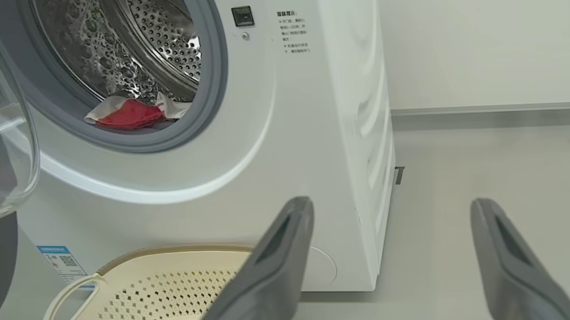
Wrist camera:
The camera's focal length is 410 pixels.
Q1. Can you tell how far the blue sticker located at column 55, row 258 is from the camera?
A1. 811 millimetres

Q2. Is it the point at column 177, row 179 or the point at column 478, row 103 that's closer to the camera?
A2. The point at column 177, row 179

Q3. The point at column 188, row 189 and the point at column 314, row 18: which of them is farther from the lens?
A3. The point at column 188, row 189

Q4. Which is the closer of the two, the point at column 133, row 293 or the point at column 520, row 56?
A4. The point at column 133, row 293

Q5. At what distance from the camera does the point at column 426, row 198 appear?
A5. 876 millimetres

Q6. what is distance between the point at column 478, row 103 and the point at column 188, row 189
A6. 801 millimetres

